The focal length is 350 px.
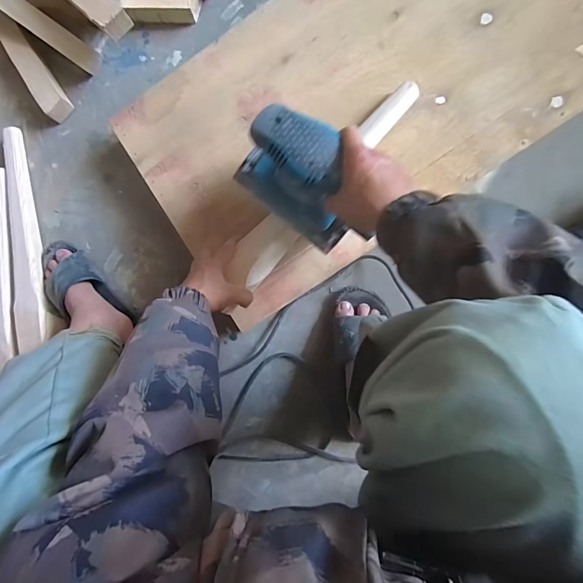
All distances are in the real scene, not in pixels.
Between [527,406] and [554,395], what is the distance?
12mm

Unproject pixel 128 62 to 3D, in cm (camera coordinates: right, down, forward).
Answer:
(-33.1, -46.4, 64.9)

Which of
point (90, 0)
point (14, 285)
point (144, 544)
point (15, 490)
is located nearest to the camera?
point (144, 544)

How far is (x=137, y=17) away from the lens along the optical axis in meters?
0.629

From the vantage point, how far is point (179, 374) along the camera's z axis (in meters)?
0.346

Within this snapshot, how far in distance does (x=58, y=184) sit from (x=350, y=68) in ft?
1.961

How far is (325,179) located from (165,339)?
24.5cm

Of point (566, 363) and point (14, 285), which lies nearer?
point (566, 363)

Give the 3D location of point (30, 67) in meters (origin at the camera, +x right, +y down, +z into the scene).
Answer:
(-0.511, -0.437, 0.608)

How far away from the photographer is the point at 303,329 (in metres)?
0.665

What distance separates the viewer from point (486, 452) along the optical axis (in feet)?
0.575

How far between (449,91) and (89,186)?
2.207 ft

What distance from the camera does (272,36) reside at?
0.577 metres

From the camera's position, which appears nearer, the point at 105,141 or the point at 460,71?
the point at 460,71

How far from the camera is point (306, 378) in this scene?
67.0cm

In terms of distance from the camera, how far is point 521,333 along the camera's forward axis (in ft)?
0.608

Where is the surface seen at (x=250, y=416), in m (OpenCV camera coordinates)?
(-0.080, 0.226, 0.665)

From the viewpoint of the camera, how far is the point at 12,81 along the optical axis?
2.038 feet

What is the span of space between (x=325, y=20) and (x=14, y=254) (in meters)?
0.715

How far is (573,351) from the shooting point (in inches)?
7.06

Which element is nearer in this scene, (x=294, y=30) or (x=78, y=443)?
(x=78, y=443)

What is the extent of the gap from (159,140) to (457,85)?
498 millimetres

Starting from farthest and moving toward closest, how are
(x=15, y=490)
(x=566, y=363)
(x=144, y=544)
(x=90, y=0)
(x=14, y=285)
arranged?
(x=14, y=285), (x=90, y=0), (x=15, y=490), (x=144, y=544), (x=566, y=363)
